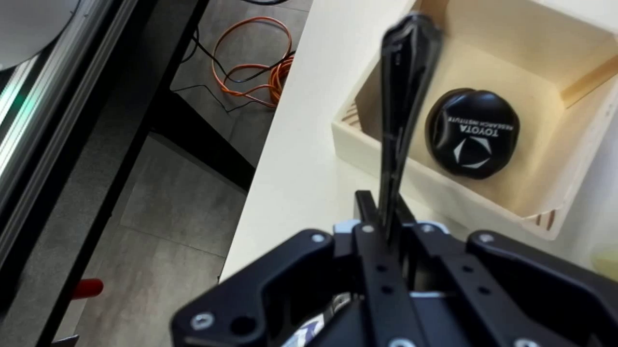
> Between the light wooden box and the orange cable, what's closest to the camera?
light wooden box
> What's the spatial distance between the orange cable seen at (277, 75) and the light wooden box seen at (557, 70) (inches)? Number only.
40.4
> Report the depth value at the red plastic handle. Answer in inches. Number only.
16.4
